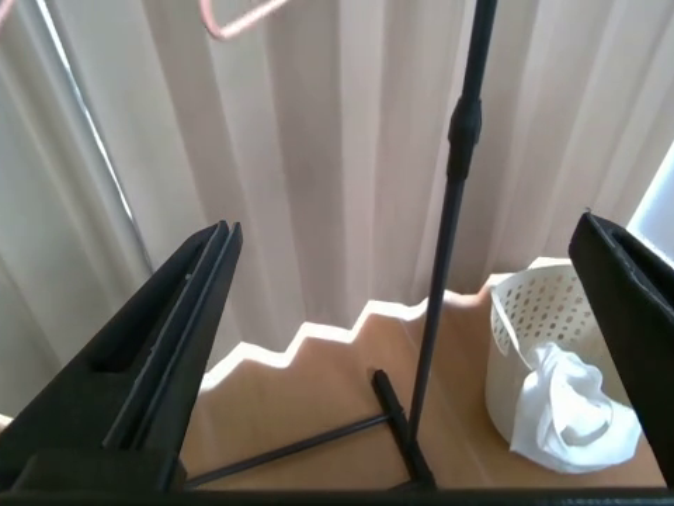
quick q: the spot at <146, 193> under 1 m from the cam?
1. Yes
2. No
1.
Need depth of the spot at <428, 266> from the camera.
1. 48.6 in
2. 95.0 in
1.
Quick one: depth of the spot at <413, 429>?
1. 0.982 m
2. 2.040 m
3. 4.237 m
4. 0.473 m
1.
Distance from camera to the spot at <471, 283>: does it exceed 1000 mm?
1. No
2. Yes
2.
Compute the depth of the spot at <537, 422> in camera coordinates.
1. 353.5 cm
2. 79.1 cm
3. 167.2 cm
2.
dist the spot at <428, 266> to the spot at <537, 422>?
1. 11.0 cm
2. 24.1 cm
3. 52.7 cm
3.
